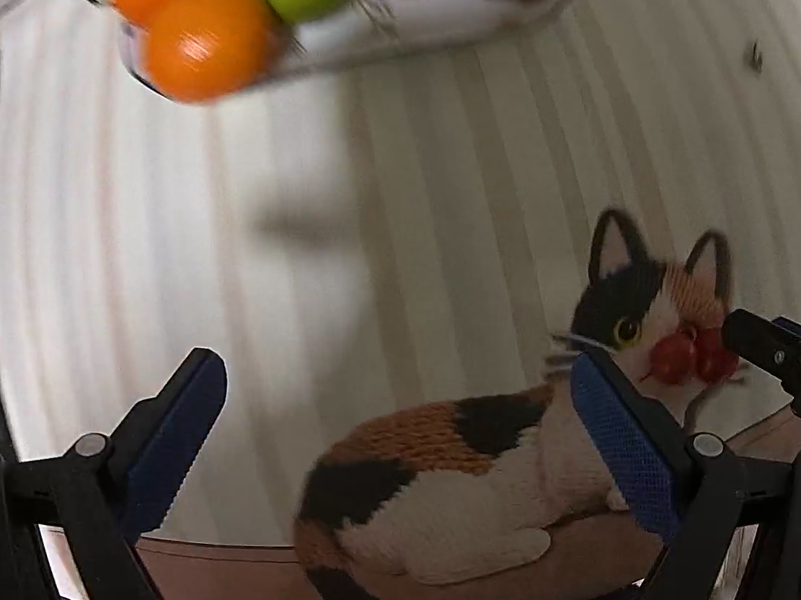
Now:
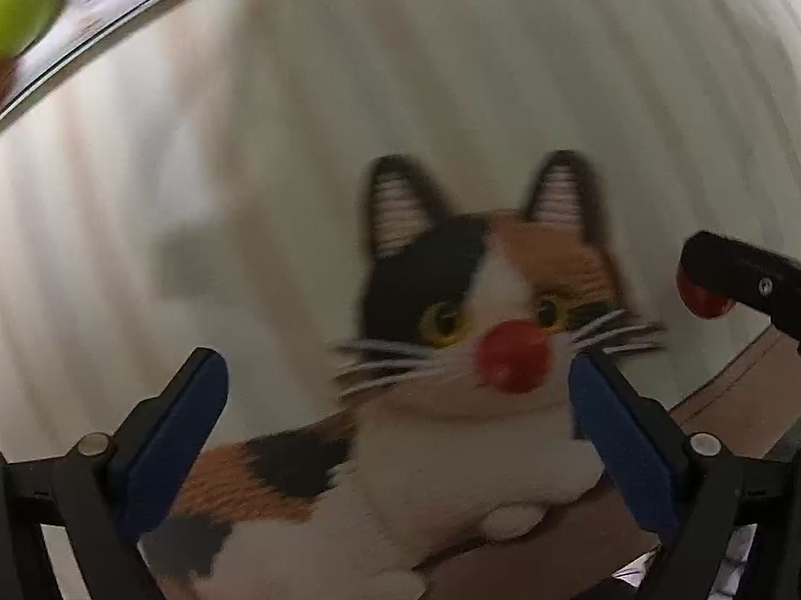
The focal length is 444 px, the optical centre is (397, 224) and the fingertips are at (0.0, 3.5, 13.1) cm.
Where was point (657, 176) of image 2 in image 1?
[764, 262]
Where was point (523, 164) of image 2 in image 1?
[691, 234]
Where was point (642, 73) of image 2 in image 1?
[767, 187]
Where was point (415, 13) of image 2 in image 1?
[639, 109]
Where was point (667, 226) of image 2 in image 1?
[765, 297]
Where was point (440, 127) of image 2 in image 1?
[646, 196]
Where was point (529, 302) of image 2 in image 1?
[678, 329]
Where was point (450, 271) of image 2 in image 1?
[639, 296]
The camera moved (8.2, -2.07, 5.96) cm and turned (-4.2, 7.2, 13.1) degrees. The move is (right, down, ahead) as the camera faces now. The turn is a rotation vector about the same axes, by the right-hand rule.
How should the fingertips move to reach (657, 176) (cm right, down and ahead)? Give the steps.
Same point in image 1: (764, 262)
Lens distortion: too large to triangulate
Depth by eye ≈ 16.4 cm
Right of the camera ≈ 11.0 cm
Down from the camera ≈ -2.0 cm
Offset = (right, down, depth) - fingertips = (11.0, -2.0, 16.4) - (0.0, 3.5, 13.1) = (11.0, -5.5, 3.3) cm
Would the fingertips close on that exact spot? no
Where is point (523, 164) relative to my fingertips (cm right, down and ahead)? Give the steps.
Same point in image 1: (691, 234)
Lens distortion: too large to triangulate
Depth by eye ≈ 16.2 cm
Right of the camera ≈ 4.7 cm
Down from the camera ≈ -2.3 cm
Offset = (right, down, depth) - fingertips = (4.7, -2.3, 16.2) - (0.0, 3.5, 13.1) = (4.7, -5.8, 3.1) cm
Would the fingertips close on that exact spot? no
